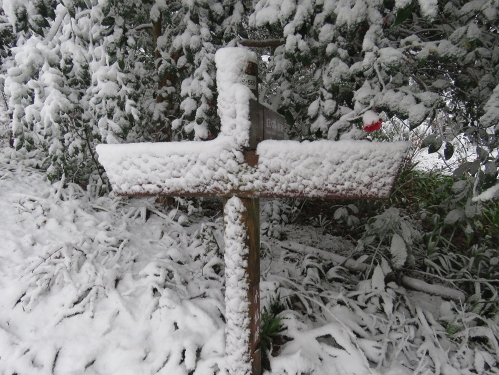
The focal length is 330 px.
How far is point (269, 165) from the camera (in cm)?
85.3
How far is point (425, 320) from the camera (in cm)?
141.9
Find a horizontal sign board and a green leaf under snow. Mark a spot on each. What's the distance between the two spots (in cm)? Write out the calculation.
Horizontal sign board: at (264, 124), depth ≈ 98.2 cm
Green leaf under snow: at (398, 251), depth ≈ 151.2 cm
Gap across the image ≈ 79.8 cm
Depth gap = 151.2 − 98.2 = 53.0 cm
Distance = √(gap across the image² + depth gap²) = √(79.8² + 53.0²) = 95.8 cm
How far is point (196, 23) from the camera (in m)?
1.519
